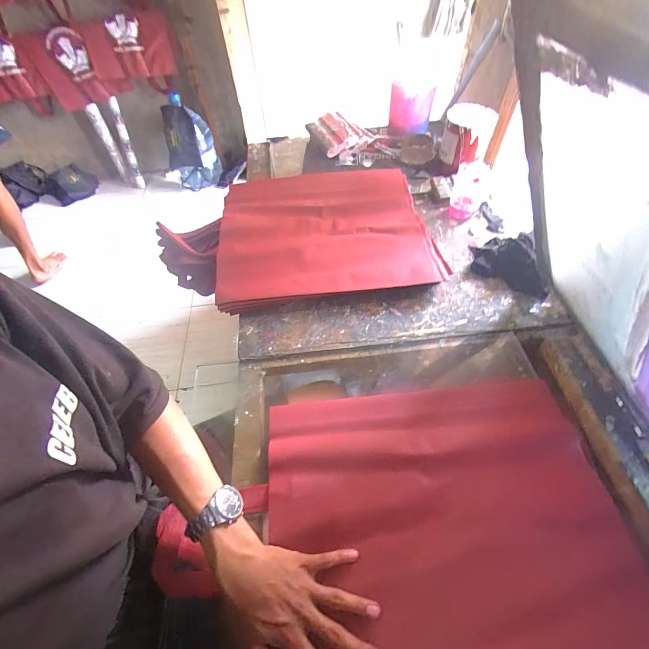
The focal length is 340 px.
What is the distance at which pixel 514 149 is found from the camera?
2.996 feet

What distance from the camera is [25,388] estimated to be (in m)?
0.247

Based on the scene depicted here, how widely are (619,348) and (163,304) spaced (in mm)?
1983

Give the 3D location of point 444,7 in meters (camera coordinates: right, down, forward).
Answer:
(0.534, -1.414, 1.500)

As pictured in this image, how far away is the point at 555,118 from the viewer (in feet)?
1.210

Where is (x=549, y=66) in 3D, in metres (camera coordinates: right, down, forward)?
(0.195, -0.224, 0.292)

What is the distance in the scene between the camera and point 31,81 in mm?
1466

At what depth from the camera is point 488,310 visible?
63.0cm

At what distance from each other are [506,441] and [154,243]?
2.050 metres

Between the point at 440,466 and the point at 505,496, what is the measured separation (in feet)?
0.278

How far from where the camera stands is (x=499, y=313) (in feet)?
2.044

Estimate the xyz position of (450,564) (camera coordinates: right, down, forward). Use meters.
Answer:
(0.154, 0.292, 0.410)

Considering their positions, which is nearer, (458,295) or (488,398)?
(488,398)

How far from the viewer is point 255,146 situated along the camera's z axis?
982mm

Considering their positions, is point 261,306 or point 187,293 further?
point 187,293

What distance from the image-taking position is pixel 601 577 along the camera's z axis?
15.37 inches

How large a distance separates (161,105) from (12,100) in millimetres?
695

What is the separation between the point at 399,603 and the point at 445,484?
147mm

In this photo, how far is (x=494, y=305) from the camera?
2.081 ft

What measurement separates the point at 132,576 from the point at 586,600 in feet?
1.683

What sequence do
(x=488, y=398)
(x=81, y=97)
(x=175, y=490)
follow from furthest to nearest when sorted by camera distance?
(x=81, y=97), (x=488, y=398), (x=175, y=490)

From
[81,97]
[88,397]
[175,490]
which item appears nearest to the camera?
[88,397]
